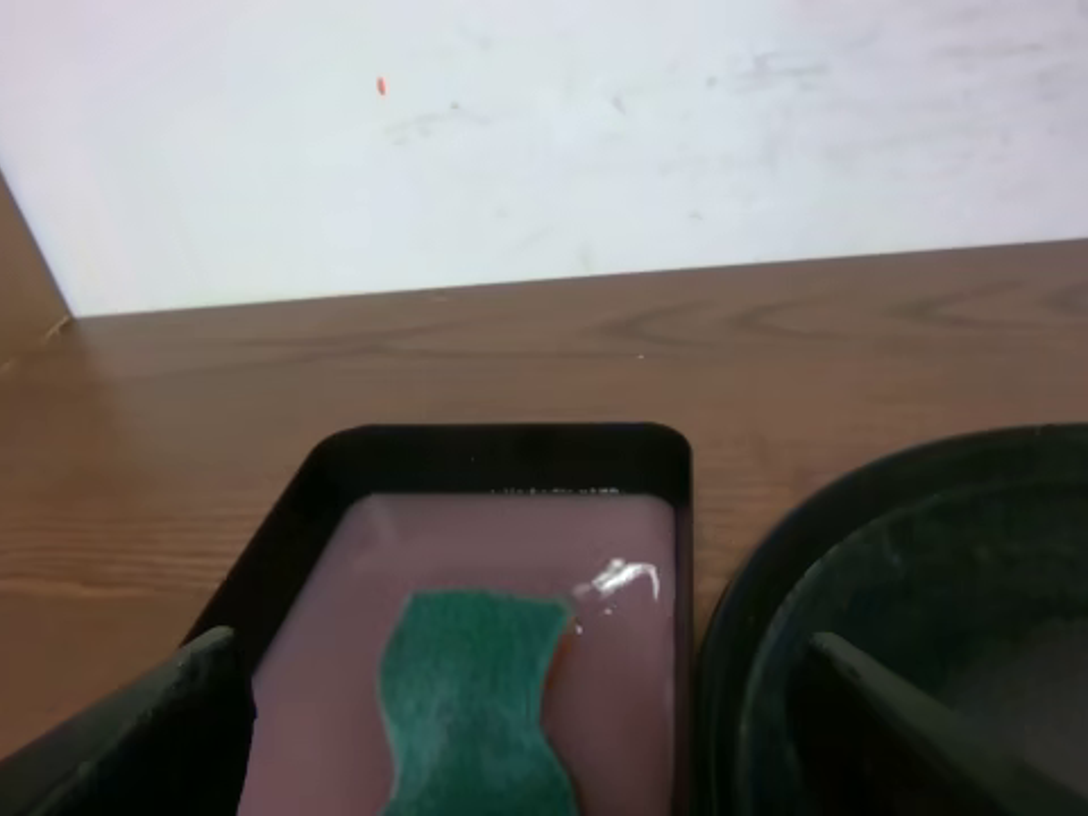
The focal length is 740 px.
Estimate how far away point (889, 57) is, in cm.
49.3
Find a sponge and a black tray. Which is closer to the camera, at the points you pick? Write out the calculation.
Sponge: pixel (472, 694), depth ≈ 25.1 cm
Black tray: pixel (472, 454), depth ≈ 37.8 cm
Depths: 25.1 < 37.8
Closer to the camera: sponge
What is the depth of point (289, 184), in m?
0.596
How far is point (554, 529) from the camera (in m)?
0.358
